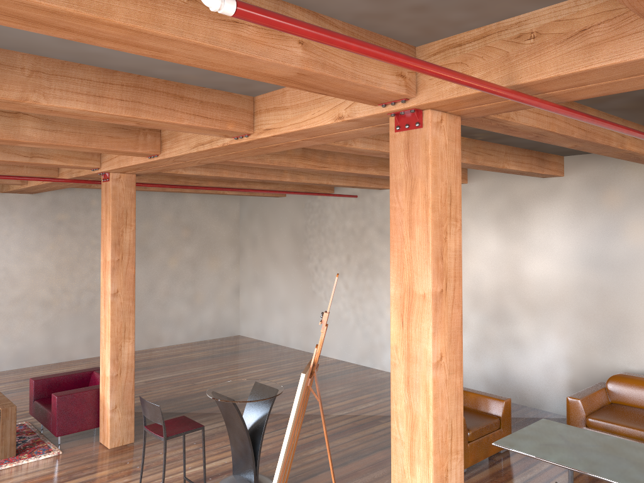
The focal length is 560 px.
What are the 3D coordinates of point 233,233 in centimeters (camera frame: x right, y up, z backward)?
(-205, -40, -1282)

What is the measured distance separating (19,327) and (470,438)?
316 inches

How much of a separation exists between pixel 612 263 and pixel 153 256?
8.47 m

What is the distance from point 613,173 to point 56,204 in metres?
9.15

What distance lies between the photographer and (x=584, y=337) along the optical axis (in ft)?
23.3

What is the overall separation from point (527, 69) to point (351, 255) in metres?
7.88

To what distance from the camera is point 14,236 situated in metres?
9.79

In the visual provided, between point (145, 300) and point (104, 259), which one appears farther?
point (145, 300)

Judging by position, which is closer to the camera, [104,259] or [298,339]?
[104,259]

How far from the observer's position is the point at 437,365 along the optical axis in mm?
2987

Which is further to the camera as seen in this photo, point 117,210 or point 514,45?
point 117,210

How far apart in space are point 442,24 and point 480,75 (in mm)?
301

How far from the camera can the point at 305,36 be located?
168cm

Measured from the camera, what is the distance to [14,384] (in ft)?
28.9

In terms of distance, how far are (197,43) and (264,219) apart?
10.2 meters

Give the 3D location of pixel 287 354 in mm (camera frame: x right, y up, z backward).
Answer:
(-669, -2708, -10882)

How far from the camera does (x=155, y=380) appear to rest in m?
9.00

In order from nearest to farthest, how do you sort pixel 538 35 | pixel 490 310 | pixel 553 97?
pixel 538 35 < pixel 553 97 < pixel 490 310

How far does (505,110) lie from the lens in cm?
304

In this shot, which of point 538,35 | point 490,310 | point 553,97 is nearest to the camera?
point 538,35

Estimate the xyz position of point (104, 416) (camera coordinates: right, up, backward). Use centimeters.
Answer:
(-245, -226, -629)

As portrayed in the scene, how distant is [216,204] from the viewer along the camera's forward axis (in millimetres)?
12538

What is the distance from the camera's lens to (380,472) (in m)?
5.58
